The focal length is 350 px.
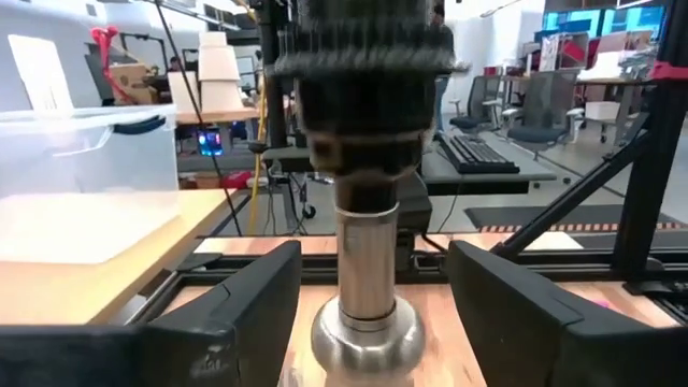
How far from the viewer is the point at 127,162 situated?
61.8 centimetres

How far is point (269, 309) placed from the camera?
2.97 inches

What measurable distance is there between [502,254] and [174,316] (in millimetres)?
534

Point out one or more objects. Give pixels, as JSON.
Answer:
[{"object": "dark socket", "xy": [366, 97]}]

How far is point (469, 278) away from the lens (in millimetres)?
88

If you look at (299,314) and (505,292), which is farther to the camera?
(299,314)

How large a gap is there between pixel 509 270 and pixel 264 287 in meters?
0.055

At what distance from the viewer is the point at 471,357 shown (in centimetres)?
43.6

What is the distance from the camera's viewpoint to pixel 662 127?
42.6 cm

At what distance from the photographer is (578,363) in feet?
0.176

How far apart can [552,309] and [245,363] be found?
57mm

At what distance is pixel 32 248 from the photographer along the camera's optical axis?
1.906ft

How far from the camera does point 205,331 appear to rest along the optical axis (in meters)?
0.055

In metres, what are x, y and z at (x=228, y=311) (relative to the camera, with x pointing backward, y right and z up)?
(-0.063, -0.022, -0.021)

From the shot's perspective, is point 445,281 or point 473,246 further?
point 445,281

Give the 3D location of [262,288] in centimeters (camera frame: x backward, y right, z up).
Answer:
(-7.2, -1.7, -1.9)

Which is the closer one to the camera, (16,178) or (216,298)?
(216,298)

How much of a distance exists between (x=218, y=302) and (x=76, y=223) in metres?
0.653
